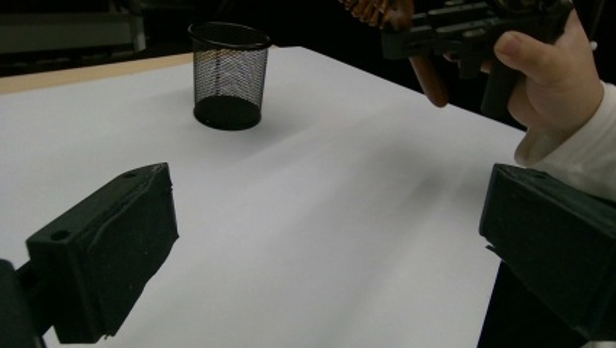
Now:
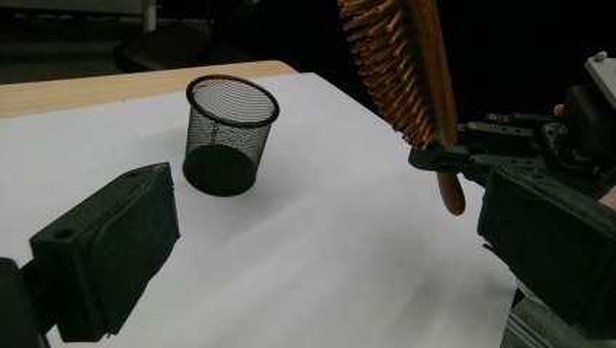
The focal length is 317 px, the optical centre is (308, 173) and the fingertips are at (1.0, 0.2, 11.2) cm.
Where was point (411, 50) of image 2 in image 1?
out of view
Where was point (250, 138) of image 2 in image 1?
[250, 76]
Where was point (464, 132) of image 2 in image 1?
[426, 18]
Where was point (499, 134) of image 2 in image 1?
[457, 12]
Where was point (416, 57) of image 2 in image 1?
out of view
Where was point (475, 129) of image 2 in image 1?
[436, 14]
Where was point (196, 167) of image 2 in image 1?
[206, 110]
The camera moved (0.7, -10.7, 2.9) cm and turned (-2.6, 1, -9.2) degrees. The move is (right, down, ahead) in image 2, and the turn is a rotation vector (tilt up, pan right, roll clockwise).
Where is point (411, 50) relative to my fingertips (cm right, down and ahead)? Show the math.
Same point in image 1: out of view, so can't triangulate
Estimated depth ≈ 16.6 cm
Right of the camera ≈ 5.4 cm
Down from the camera ≈ -6.6 cm
From the fingertips = (right, down, depth) − fingertips = (5.4, -6.6, 16.6) − (1.0, 0.2, 11.2) = (4.4, -6.8, 5.4) cm
Between the fingers? no
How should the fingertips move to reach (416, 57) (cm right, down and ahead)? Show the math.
Same point in image 1: out of view, so can't triangulate
Estimated depth ≈ 16.7 cm
Right of the camera = (x − centre x) × depth ÷ focal length = (416 − 308) × 16.7 ÷ 317 = 5.7 cm
Down from the camera = (y − centre y) × depth ÷ focal length = (57 − 173) × 16.7 ÷ 317 = -6.1 cm
From the fingertips = (right, down, depth) − fingertips = (5.7, -6.1, 16.7) − (1.0, 0.2, 11.2) = (4.7, -6.3, 5.5) cm
Between the fingers? no
